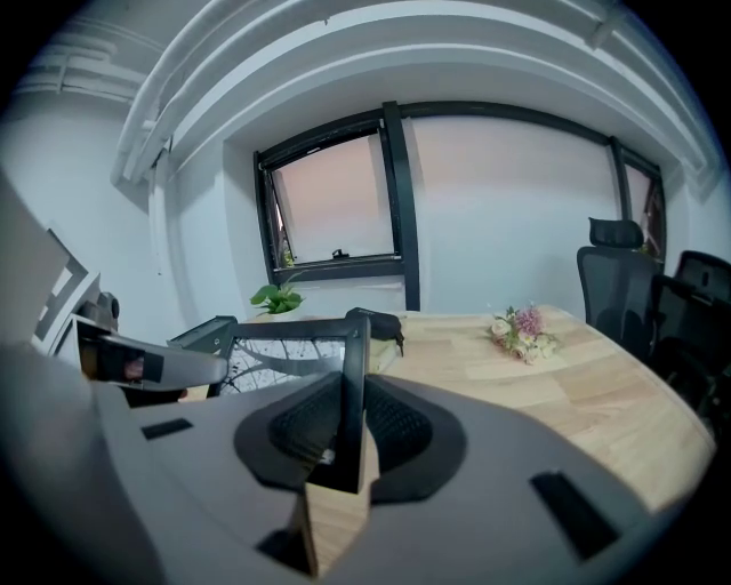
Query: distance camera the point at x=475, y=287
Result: 86.4 centimetres
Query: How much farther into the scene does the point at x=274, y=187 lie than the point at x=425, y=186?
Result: 22.0 centimetres
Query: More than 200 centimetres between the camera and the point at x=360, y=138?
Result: no
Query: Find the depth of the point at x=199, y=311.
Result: 108.0 centimetres
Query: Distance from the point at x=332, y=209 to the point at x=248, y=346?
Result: 105.7 centimetres
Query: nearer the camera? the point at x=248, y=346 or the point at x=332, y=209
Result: the point at x=248, y=346
